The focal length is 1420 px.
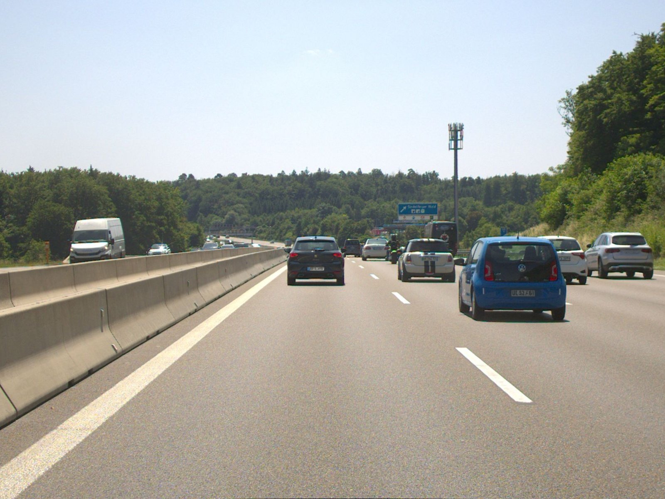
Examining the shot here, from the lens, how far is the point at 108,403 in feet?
41.6

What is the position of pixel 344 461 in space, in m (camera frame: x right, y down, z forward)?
(0.08, 1.41, 9.52)

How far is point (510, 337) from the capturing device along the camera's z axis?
20.8 metres

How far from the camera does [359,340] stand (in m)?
20.2

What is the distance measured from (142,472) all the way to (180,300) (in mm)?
14690

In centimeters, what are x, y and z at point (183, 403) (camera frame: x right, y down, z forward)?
(-133, 137, 1272)

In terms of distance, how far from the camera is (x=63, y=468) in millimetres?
9258

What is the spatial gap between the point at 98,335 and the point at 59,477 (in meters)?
6.92

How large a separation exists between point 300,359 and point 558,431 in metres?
6.57

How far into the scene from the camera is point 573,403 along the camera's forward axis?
1282 cm

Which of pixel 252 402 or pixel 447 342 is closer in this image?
pixel 252 402

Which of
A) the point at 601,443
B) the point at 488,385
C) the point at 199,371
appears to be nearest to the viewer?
the point at 601,443

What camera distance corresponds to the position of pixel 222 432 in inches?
427

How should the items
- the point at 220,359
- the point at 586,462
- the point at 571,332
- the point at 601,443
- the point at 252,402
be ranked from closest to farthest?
the point at 586,462, the point at 601,443, the point at 252,402, the point at 220,359, the point at 571,332

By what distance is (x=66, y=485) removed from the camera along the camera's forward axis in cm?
860

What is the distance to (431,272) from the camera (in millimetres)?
43882

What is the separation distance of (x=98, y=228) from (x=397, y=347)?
5645 cm

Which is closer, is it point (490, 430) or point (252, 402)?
point (490, 430)

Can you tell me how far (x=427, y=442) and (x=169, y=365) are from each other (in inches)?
251

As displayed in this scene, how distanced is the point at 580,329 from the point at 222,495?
15.0 m

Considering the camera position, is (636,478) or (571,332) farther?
(571,332)

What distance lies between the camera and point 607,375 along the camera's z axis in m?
15.3

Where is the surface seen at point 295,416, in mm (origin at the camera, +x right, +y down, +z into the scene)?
(-307, 1384, 11941)
